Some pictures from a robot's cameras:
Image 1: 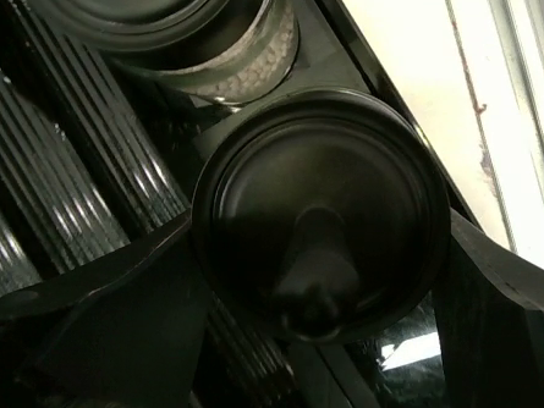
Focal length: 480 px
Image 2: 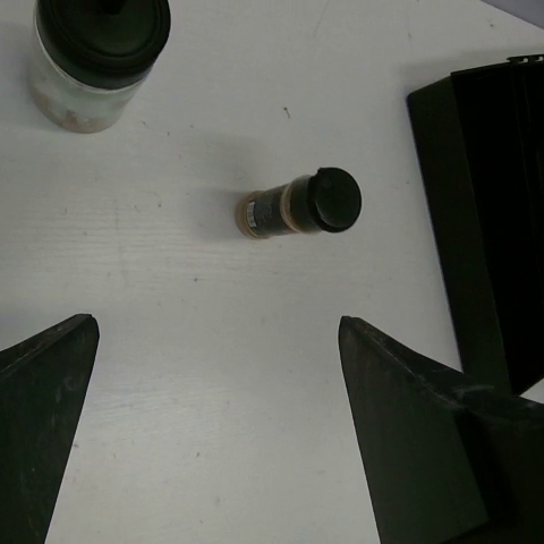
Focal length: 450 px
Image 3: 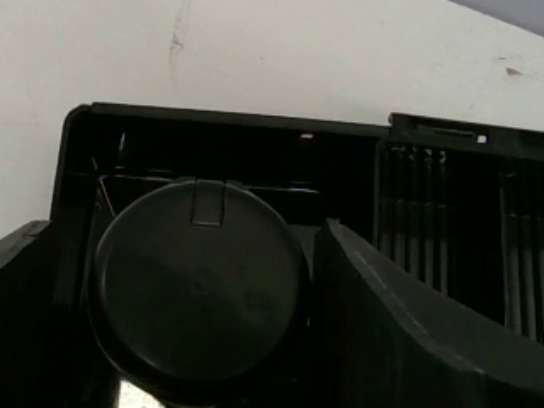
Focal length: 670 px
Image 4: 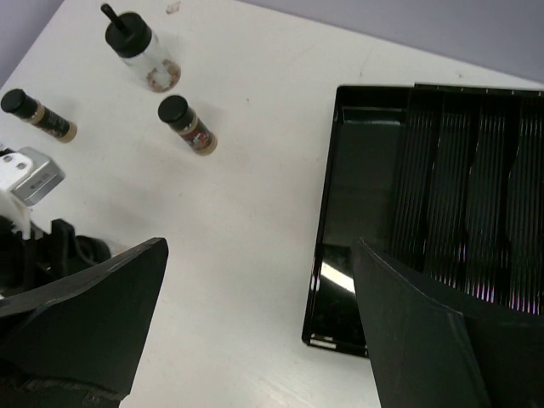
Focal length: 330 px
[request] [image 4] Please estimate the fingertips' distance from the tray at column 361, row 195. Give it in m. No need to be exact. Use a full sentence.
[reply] Measured at the fingertips, my distance to the tray at column 361, row 195 is 0.31m.
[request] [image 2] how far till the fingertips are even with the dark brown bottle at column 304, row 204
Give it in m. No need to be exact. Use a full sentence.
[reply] The approach-axis offset between the TCP and the dark brown bottle at column 304, row 204 is 0.12m.
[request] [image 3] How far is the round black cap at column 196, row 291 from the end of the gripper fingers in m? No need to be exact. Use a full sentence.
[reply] Distance from the claw tips to the round black cap at column 196, row 291 is estimated at 0.03m.
